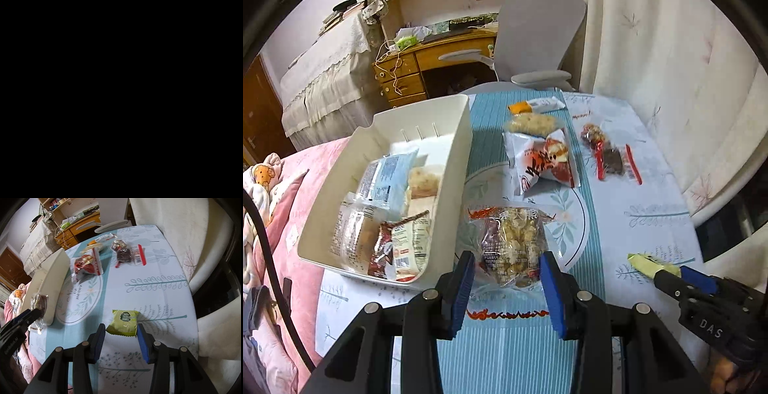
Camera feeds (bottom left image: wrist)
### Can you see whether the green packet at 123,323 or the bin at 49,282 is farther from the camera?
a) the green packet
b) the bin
b

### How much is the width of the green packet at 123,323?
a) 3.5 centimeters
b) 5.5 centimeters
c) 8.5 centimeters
a

